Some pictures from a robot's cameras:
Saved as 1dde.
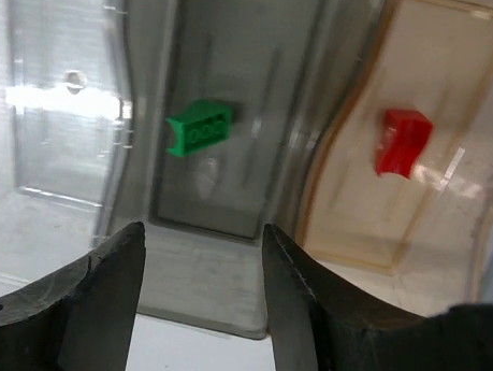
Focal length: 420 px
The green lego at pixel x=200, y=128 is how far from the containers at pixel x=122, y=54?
They're about 5.6 cm apart.
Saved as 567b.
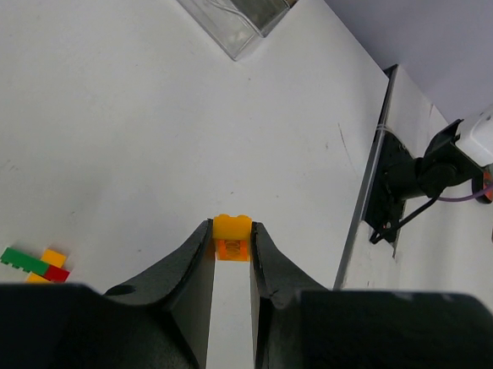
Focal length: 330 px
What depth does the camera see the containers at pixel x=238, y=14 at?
It's about 39.3 cm away.
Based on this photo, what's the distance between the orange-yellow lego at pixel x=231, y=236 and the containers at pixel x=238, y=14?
My estimate is 35.0 cm.
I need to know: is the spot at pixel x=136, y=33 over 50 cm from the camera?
no
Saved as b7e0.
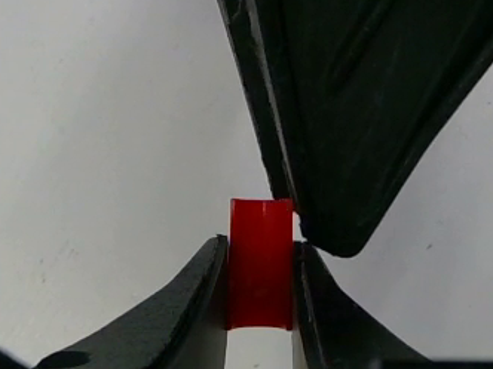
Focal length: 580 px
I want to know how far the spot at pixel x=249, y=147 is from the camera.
Estimated at 35.9 cm.
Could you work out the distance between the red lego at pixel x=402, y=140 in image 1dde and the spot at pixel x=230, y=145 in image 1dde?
Somewhere around 8.3 cm.
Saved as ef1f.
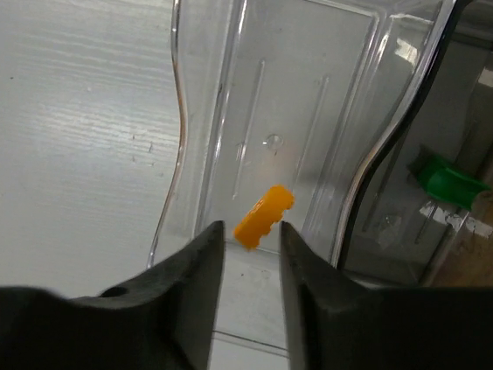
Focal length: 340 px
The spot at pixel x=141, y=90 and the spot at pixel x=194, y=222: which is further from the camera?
I think the spot at pixel x=194, y=222.
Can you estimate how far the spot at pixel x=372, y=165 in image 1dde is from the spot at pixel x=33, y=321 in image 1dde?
Around 18.7 cm, point to point.
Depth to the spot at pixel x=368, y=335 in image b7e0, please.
Approximately 8.4 cm.
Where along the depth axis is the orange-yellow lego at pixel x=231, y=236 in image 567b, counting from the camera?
Its depth is about 12.1 cm.
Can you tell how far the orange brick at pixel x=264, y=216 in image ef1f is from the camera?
The orange brick at pixel x=264, y=216 in image ef1f sits about 16.1 cm away.
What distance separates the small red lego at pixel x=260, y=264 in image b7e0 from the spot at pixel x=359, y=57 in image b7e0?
It comes to 4.7 cm.
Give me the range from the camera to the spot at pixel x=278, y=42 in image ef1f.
Roughly 16.4 cm.
